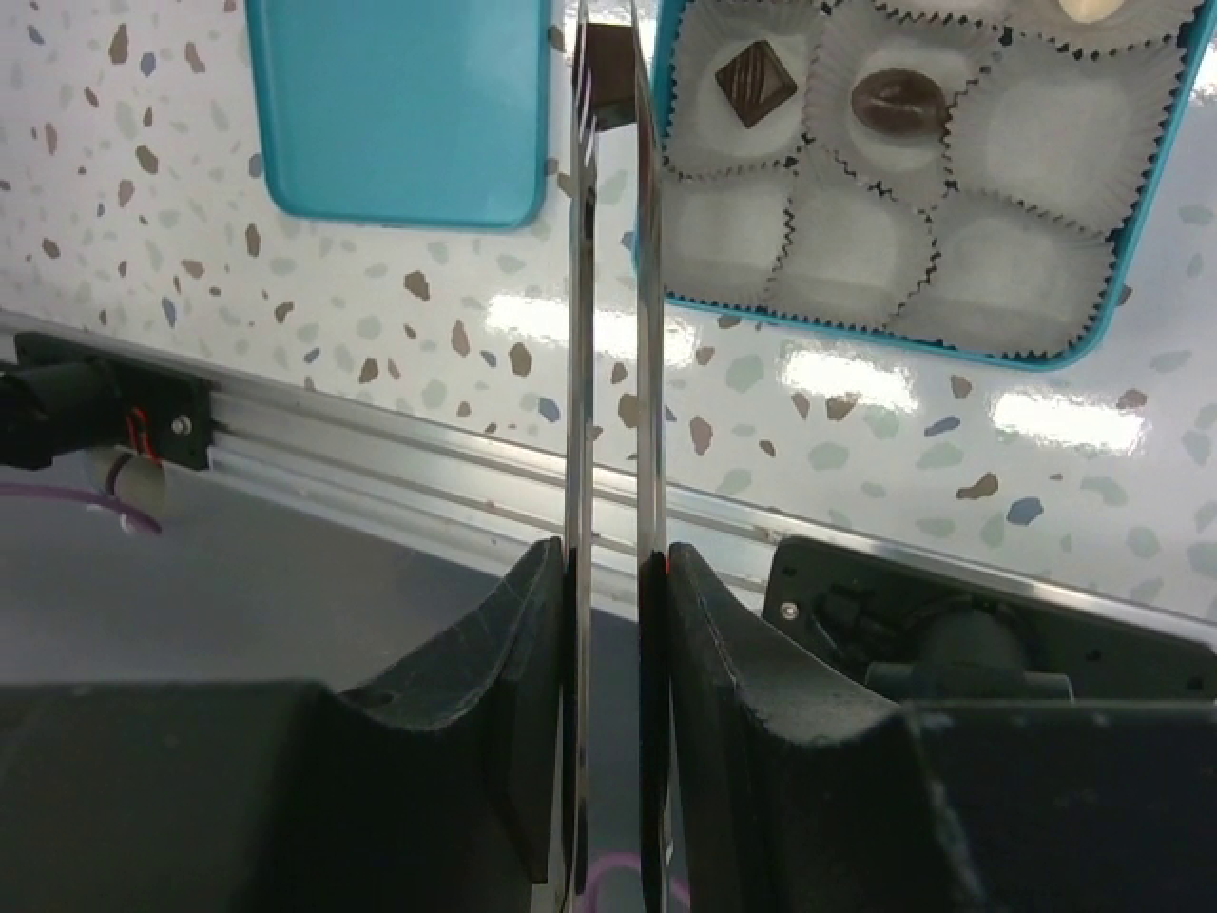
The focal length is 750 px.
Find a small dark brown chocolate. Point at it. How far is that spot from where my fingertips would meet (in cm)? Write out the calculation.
Where the fingertips would meet: at (616, 558), depth ≈ 14.9 cm
Small dark brown chocolate: at (753, 80), depth ≈ 32.2 cm
Ahead = object depth - fingertip depth = 32.2 - 14.9 = 17.3 cm
Right of the fingertips ≈ 5.8 cm
Down from the fingertips ≈ -18.5 cm
Total distance = √(ahead² + right² + down²) = √(17.3² + 5.8² + (-18.5)²) = 26.0 cm
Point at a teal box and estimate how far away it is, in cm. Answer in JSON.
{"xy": [1122, 236], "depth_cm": 27.3}
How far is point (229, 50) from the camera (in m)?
0.436
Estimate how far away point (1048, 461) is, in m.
0.331
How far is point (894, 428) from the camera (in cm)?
35.3
